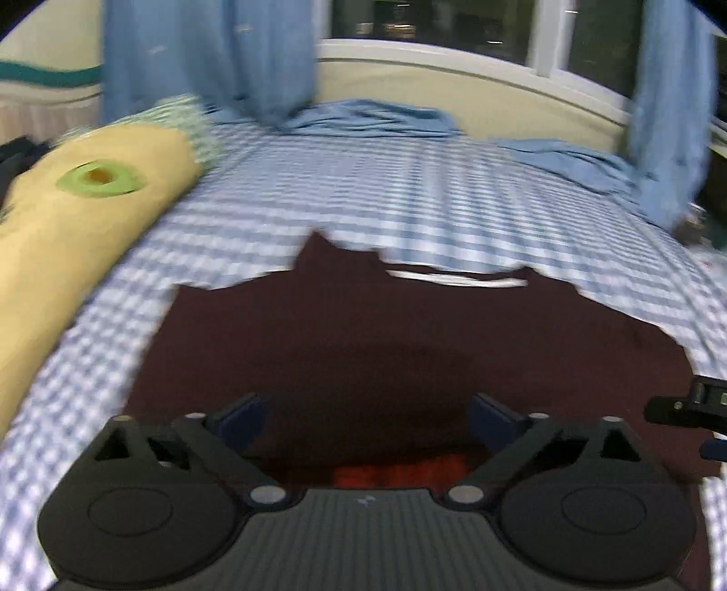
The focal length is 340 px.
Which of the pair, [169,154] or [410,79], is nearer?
[169,154]

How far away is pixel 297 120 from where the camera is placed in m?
0.917

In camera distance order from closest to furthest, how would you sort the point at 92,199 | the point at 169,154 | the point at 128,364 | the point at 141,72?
the point at 128,364, the point at 92,199, the point at 169,154, the point at 141,72

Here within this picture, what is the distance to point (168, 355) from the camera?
11.95 inches

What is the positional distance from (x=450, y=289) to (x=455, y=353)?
0.104 metres

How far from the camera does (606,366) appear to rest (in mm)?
332

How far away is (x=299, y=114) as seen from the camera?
36.66 inches

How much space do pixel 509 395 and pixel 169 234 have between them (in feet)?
1.822

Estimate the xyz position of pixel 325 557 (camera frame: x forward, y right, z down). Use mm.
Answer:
(44, -7, 39)

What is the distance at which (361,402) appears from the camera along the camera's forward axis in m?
0.293

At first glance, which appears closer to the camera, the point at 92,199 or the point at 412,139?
the point at 92,199

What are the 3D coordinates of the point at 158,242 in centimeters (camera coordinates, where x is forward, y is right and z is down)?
(47.3, -34.5, -11.9)

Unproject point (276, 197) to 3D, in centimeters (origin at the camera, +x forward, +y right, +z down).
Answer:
(58.7, -16.9, -22.0)

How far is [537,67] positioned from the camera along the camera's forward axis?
86.4 cm

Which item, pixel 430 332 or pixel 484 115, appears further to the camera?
pixel 484 115

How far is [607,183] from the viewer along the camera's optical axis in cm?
79.7

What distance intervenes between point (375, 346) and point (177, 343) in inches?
8.27

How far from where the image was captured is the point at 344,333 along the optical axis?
340 mm

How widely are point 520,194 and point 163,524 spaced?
81.1 centimetres

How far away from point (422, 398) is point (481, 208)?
1.472ft

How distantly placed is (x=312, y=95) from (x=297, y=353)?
99.0 cm

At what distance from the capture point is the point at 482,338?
1.176ft

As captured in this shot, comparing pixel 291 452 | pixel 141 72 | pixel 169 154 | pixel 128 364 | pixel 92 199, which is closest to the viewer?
pixel 291 452
